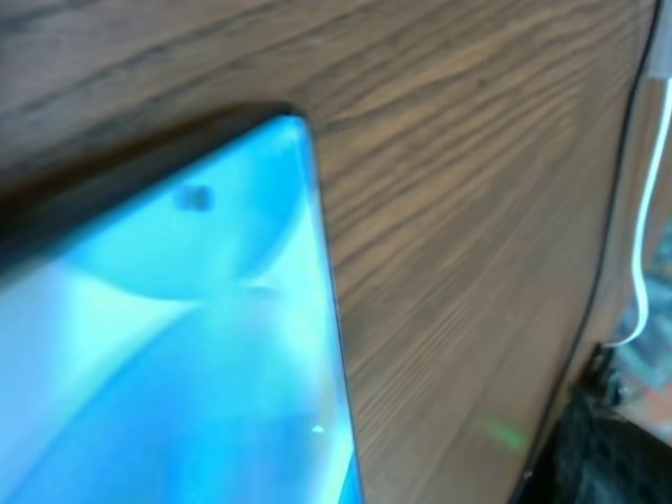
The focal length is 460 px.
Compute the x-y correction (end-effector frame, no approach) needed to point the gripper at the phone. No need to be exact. left 4 cm; up 3 cm
